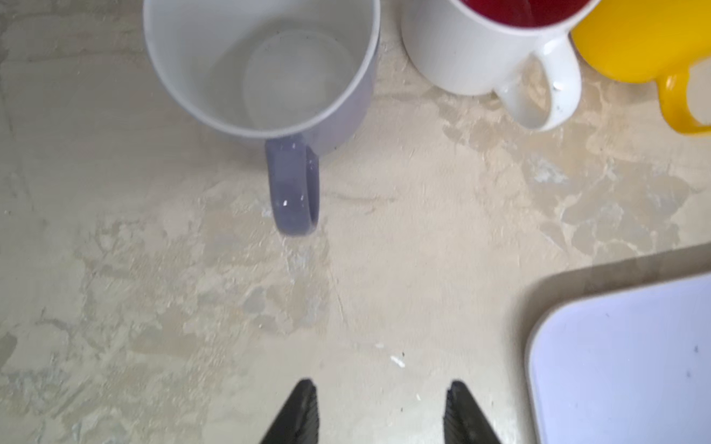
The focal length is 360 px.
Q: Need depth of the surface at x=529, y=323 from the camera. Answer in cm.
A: 21.3
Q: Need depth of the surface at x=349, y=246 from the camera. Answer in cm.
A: 21.8
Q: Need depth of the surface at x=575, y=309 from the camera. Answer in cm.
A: 20.8
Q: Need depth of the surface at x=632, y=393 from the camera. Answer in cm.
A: 20.8
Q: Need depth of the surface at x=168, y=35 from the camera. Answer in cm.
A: 14.1
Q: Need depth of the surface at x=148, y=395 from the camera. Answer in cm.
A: 22.4
